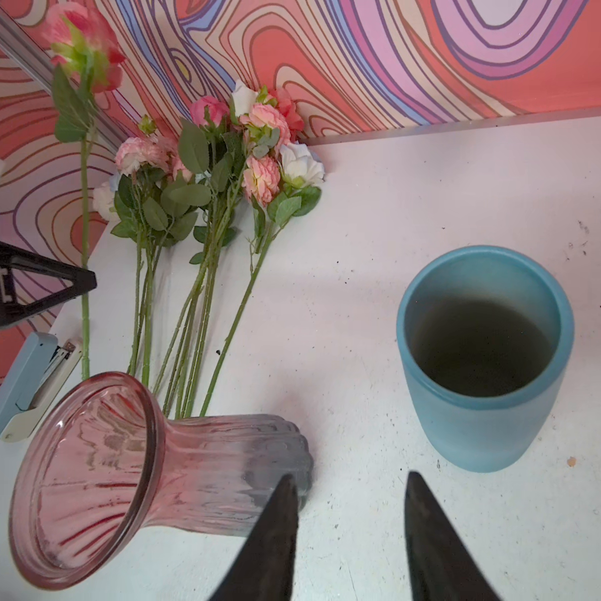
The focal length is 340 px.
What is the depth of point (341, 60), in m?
0.491
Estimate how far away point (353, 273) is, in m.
0.442
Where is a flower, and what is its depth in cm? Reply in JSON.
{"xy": [261, 174], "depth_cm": 48.7}
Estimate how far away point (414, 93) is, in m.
0.503
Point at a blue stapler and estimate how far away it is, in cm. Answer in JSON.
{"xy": [38, 374], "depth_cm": 50.0}
